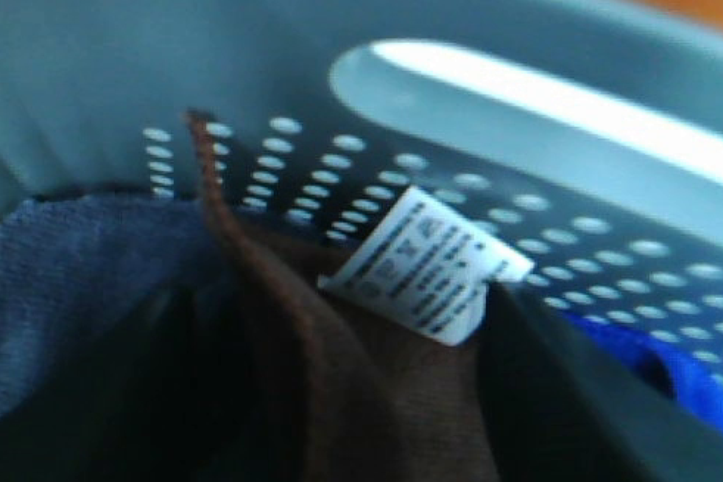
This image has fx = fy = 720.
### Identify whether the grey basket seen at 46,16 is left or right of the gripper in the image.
left

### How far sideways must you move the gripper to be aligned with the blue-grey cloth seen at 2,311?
6.1 cm left

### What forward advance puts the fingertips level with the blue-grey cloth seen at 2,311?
1.4 cm

